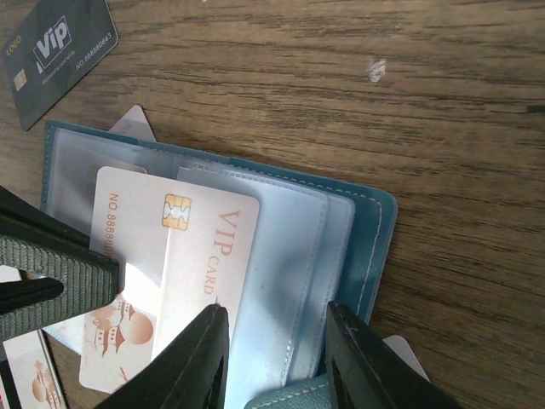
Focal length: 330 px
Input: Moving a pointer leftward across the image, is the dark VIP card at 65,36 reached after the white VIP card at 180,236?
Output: Yes.
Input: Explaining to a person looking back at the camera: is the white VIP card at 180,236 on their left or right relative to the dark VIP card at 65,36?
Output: Left.
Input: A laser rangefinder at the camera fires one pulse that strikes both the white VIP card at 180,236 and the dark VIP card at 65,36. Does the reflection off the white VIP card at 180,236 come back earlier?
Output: Yes.
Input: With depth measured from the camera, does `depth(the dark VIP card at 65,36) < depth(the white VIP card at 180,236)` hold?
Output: No.
